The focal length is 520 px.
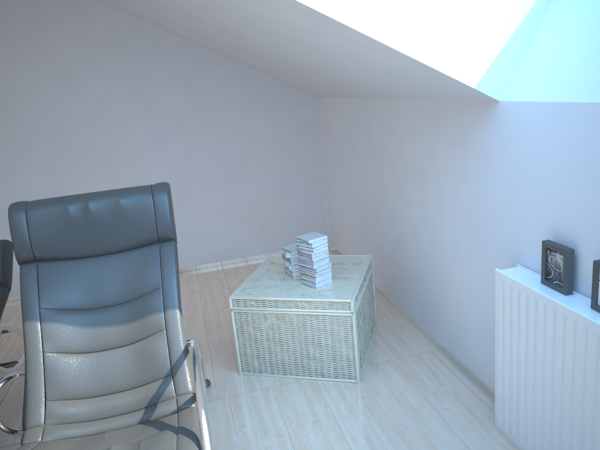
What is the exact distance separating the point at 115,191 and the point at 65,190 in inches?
96.3

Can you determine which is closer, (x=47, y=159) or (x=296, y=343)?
(x=296, y=343)

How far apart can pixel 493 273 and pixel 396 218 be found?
3.67 feet

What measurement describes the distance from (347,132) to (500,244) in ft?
6.97

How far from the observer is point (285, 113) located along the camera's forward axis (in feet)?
16.2

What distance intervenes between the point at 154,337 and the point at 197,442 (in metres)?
0.71

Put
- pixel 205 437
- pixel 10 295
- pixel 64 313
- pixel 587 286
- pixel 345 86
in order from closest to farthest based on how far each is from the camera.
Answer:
pixel 205 437, pixel 587 286, pixel 64 313, pixel 345 86, pixel 10 295

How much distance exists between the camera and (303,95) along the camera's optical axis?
4.95m

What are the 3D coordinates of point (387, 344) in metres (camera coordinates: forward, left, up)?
(3.32, -0.56, -0.77)

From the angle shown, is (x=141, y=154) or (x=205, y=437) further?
(x=141, y=154)

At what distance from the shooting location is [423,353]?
3.18 m

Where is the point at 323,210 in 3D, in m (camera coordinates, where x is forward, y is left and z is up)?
(5.27, -0.23, 0.15)

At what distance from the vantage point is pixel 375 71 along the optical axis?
2676 millimetres

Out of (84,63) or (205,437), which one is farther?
(84,63)

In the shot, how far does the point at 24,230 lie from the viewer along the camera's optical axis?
93.4 inches

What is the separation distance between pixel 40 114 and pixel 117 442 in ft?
11.2

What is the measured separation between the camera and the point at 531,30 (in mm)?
2222

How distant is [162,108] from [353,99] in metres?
1.77

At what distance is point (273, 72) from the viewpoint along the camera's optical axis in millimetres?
4400

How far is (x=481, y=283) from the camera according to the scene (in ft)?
8.64

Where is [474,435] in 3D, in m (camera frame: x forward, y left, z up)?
(2.43, -0.82, -0.98)

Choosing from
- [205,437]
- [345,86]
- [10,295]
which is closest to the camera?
[205,437]

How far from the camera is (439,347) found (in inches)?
127
